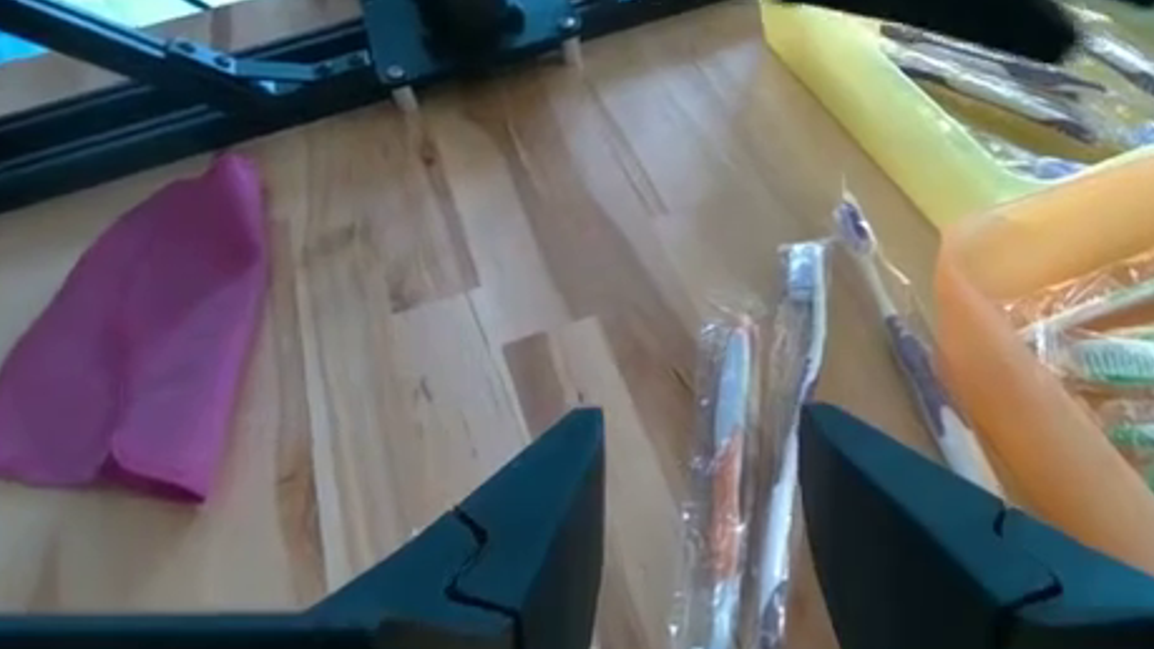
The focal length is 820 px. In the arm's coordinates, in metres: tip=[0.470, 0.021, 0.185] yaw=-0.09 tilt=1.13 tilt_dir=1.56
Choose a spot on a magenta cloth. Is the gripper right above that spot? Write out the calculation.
Magenta cloth: at (109, 403)
Going straight down, the gripper lands: below the picture
Gap right in the picture: about -0.278 m
Gap up in the picture: about 0.152 m
Picture right, in the arm's axes = (cos(yaw), sin(yaw)) = (cos(-0.09), sin(-0.09)) = (0.996, -0.090)
Picture up, in the arm's axes = (-sin(yaw), cos(yaw)) = (0.090, 0.996)
Move = gap right * picture right + gap up * picture up = -0.278 * (0.996, -0.090) + 0.152 * (0.090, 0.996) = (-0.263, 0.176) m
Goal = tip + move = (0.470, 0.021) + (-0.263, 0.176) = (0.207, 0.197) m
Distance to move = sqrt((-0.263)^2 + 0.176^2) = 0.316 m
Lined up (within 0.02 m)? 0.316 >= 0.02, so no
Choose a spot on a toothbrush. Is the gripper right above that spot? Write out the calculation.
Toothbrush: at (803, 315)
Going straight down, the gripper lands: below the picture
Gap right in the picture: about 0.032 m
Gap up in the picture: about 0.180 m
Picture right, in the arm's axes = (cos(yaw), sin(yaw)) = (cos(-0.09), sin(-0.09)) = (0.996, -0.090)
Picture up, in the arm's axes = (-sin(yaw), cos(yaw)) = (0.090, 0.996)
Move = gap right * picture right + gap up * picture up = 0.032 * (0.996, -0.090) + 0.180 * (0.090, 0.996) = (0.048, 0.176) m
Goal = tip + move = (0.470, 0.021) + (0.048, 0.176) = (0.518, 0.197) m
Distance to move = sqrt(0.048^2 + 0.176^2) = 0.182 m
Lined up (within 0.02 m)? 0.182 >= 0.02, so no
